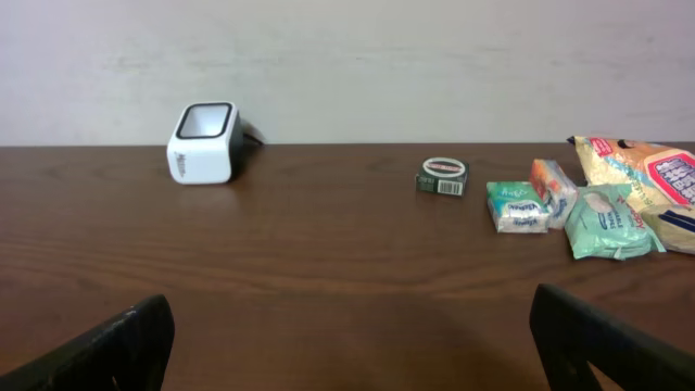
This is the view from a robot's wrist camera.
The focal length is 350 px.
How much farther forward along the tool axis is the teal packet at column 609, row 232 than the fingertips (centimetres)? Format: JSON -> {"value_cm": 22.5}
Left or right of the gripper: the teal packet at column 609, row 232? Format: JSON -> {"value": "right"}
